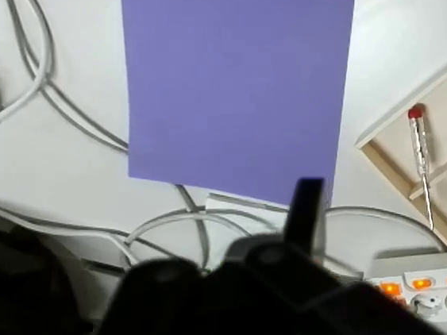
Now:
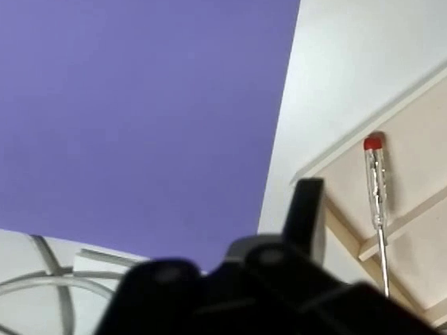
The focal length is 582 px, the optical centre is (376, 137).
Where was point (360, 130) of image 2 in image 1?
[406, 102]
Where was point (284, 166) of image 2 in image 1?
[351, 130]
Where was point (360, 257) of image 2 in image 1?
[410, 197]
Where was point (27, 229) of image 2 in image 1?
[172, 180]
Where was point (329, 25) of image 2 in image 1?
[377, 25]
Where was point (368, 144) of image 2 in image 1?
[411, 114]
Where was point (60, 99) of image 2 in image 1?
[187, 88]
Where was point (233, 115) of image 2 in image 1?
[310, 94]
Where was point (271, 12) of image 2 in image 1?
[333, 18]
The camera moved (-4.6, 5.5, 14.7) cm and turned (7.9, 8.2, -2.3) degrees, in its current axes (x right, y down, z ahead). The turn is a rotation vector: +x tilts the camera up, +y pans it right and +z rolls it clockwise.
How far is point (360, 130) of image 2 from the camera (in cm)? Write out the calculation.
In image 1: (406, 102)
Lens distortion: small
Without the rotation = (406, 102) rotated by (-7.9, -8.2, 2.3) degrees = (322, 182)
Shift in y = 182 − 130 = 52 px
Pixels from centre = 182 − 137 = 45 px
Depth = (focal length × move down − pixels from centre × move ahead) ÷ shift = (582 × 5.5 − 45 × 14.7) ÷ 52 = (3201 − 661.5) ÷ 52 = 2539.5 ÷ 52 = 48.8 cm
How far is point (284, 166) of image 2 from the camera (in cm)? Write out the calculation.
In image 1: (351, 130)
Lens distortion: small
Without the rotation = (351, 130) rotated by (-7.9, -8.2, 2.3) degrees = (264, 209)
Shift in y = 209 − 166 = 43 px
Pixels from centre = 209 − 137 = 72 px
Depth = (focal length × move down − pixels from centre × move ahead) ÷ shift = (582 × 5.5 − 72 × 14.7) ÷ 43 = (3201 − 1058.4) ÷ 43 = 2142.6 ÷ 43 = 49.8 cm
